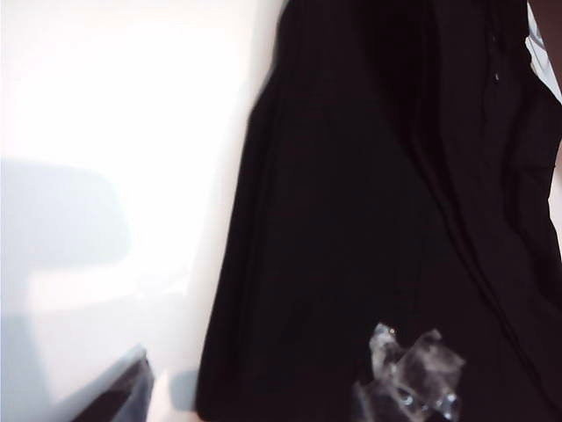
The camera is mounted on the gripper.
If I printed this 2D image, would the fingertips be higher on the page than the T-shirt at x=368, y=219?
no
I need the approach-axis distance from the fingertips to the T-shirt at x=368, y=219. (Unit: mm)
about 106 mm
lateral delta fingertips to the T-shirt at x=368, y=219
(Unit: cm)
right 4.8 cm
